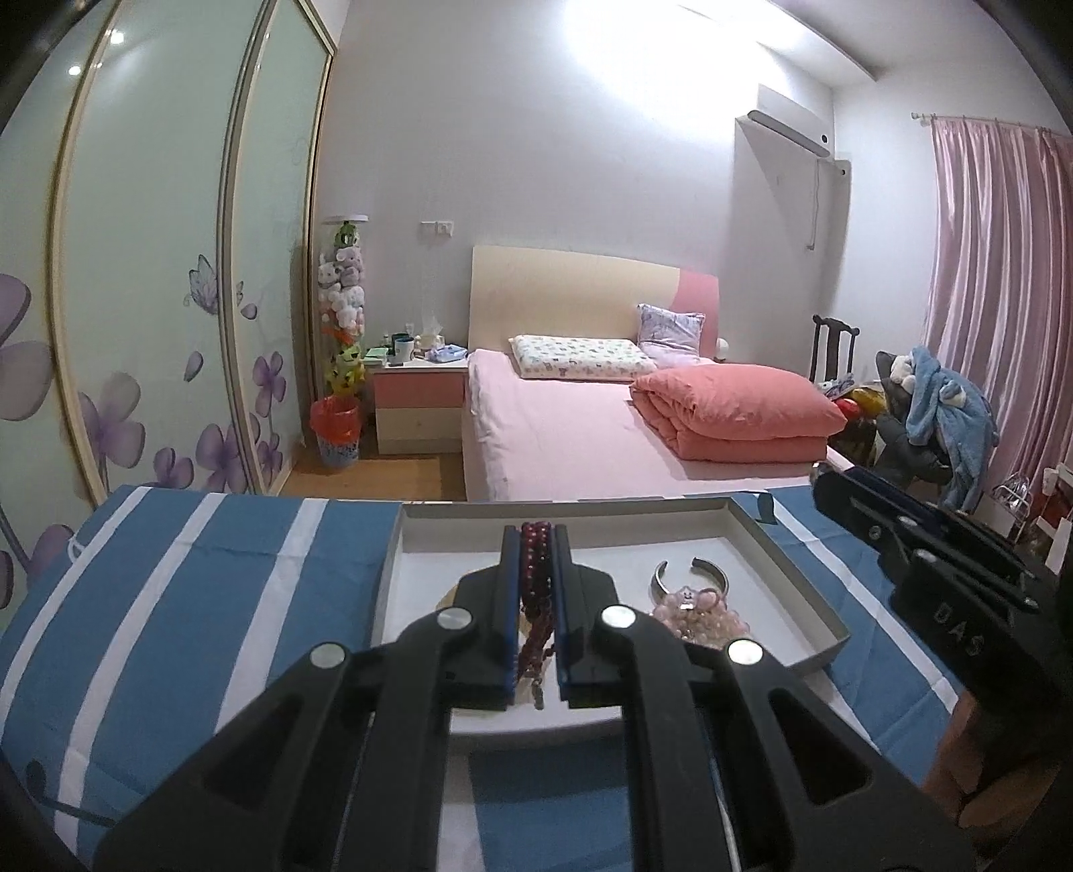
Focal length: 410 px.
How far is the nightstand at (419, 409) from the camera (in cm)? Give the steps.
Physical size ≈ 46.0 cm
Endpoints: (418, 359), (420, 453)
Size in pixels = √((420 - 418)² + (453 - 359)²) = 94 px
Depth = focal length × physical size / size in pixels = 410 × 46.0 / 94 = 200.6 cm
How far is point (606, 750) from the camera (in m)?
0.183
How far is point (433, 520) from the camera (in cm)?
34.2
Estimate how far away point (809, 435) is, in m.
1.206
